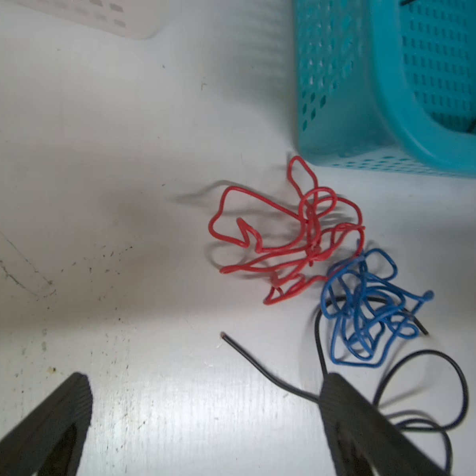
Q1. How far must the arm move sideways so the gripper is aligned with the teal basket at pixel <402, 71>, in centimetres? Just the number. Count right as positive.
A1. 6.5

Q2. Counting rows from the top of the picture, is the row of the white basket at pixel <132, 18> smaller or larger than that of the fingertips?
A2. Smaller.

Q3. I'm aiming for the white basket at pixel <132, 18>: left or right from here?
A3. left

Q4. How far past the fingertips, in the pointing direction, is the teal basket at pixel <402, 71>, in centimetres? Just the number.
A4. 4.0

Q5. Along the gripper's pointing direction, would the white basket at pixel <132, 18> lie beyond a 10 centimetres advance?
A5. Yes.

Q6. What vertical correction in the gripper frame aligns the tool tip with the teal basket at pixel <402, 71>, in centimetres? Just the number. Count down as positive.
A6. -9.4

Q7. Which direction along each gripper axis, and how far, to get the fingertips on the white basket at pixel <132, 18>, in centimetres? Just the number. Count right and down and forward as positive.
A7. [-4.9, -12.9, 15.5]

